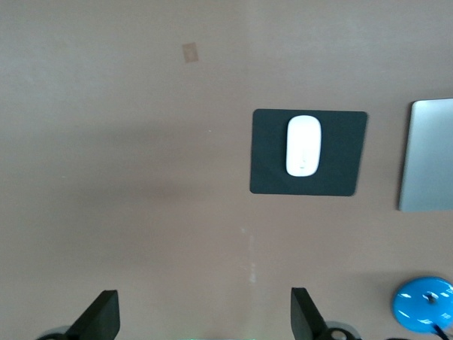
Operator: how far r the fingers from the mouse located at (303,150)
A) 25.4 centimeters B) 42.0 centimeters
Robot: B
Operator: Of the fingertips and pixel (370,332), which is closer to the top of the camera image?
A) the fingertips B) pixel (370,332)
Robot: A
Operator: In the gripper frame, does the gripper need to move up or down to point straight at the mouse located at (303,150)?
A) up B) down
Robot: A
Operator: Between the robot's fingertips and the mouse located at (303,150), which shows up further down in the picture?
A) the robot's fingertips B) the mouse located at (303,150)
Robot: A
